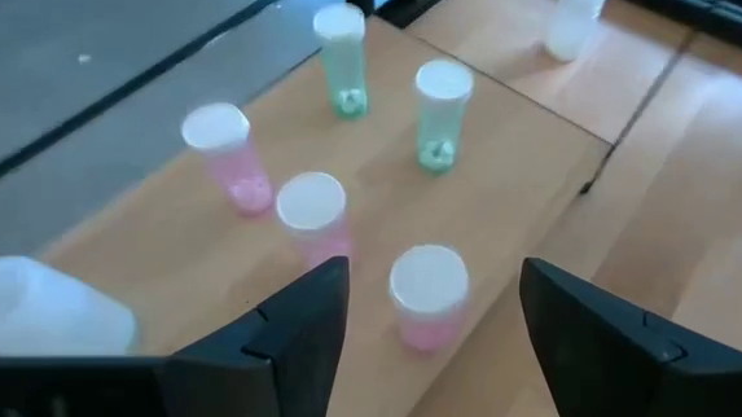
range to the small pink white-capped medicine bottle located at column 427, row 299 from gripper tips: 29 mm
